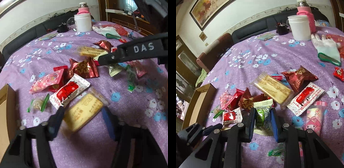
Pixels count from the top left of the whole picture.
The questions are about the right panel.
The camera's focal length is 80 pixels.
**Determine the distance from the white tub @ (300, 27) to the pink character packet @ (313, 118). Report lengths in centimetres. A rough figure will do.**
I get 29cm.

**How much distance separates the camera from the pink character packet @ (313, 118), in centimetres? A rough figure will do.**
Roughly 9cm from the viewpoint.

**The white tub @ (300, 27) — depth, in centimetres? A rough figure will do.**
I'd say 21cm.

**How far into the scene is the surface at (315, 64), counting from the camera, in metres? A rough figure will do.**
That's 0.16m.

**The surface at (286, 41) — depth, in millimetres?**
Approximately 289mm.

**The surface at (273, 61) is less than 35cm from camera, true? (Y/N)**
Y.

